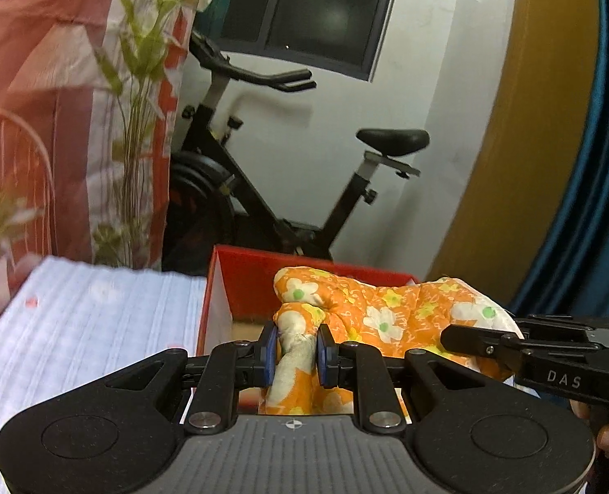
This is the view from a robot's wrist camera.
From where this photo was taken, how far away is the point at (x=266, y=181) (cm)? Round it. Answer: 131 cm
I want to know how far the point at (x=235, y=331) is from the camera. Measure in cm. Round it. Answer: 43 cm
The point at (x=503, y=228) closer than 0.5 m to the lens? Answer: no
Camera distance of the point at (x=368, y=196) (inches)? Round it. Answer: 41 in
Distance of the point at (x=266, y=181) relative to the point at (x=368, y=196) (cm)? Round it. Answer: 48 cm
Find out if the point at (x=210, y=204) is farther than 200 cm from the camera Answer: no
